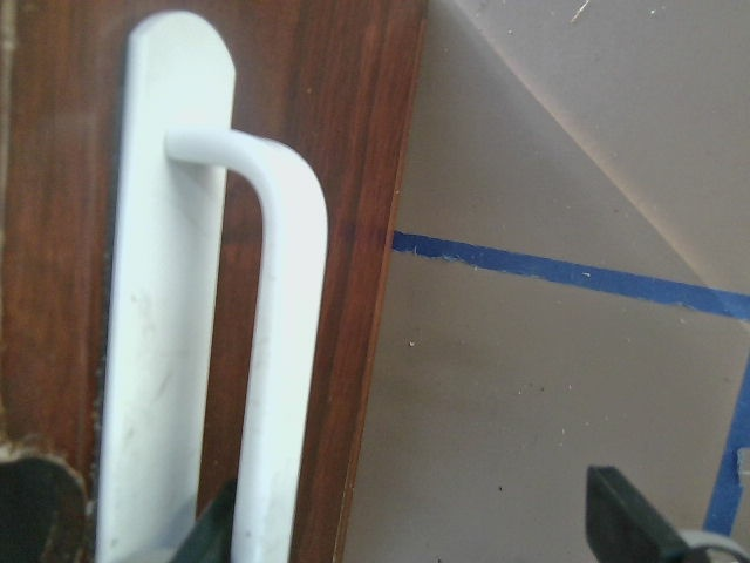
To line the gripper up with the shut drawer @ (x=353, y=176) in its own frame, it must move 94 mm up.
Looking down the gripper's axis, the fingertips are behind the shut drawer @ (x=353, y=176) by 57 mm.
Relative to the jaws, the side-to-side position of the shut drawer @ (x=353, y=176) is 21 mm left.
